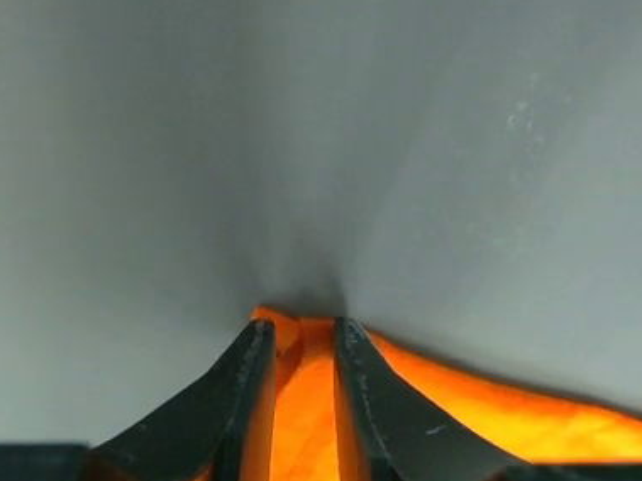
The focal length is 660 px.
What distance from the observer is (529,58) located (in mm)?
122

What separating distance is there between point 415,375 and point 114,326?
0.234 feet

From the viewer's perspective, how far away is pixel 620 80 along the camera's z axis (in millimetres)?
125

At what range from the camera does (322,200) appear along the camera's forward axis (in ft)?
0.444

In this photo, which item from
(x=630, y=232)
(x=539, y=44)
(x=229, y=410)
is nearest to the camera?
(x=229, y=410)

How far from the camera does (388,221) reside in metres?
0.138

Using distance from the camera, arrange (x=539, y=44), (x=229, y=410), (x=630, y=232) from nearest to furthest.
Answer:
(x=229, y=410) → (x=539, y=44) → (x=630, y=232)

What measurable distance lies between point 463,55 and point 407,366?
0.238 ft

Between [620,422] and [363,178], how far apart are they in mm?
96

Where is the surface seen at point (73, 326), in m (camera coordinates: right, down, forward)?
(-0.057, 0.020, 0.149)

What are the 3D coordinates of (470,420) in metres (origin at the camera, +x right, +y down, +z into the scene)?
(0.037, 0.045, 0.164)

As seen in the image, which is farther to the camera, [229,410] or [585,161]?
[585,161]

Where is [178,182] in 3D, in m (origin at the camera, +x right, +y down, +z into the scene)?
(-0.029, -0.012, 0.132)

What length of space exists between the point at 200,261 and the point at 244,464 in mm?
70

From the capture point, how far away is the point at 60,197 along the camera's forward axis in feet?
0.435

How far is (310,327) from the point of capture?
0.150m

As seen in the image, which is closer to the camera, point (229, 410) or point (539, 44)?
point (229, 410)

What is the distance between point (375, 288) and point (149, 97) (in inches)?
2.46

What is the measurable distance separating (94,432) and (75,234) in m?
0.059

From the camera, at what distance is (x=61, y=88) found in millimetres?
121

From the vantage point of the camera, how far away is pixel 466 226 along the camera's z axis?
0.140 meters

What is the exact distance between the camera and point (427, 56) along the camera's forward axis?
0.398ft
